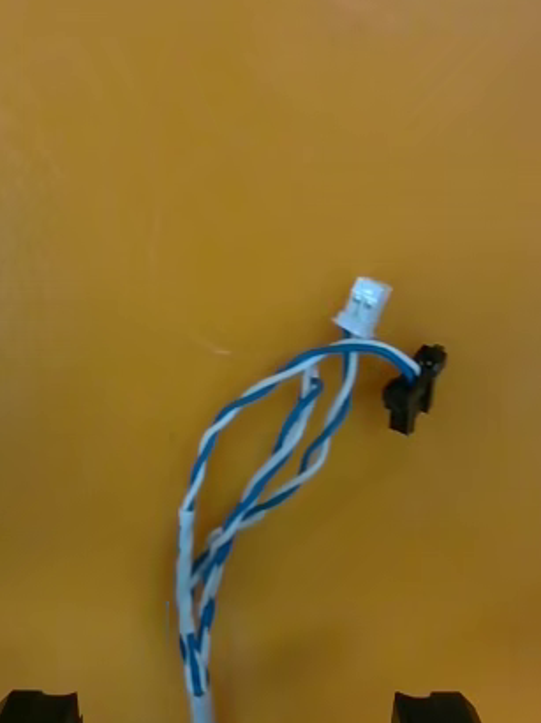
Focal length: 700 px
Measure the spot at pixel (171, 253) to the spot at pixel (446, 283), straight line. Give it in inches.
1.6
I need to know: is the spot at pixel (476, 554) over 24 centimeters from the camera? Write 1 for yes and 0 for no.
0
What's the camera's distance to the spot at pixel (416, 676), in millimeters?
134
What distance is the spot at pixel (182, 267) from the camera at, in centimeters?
10.4
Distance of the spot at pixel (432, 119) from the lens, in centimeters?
9.9
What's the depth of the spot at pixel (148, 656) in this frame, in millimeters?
128
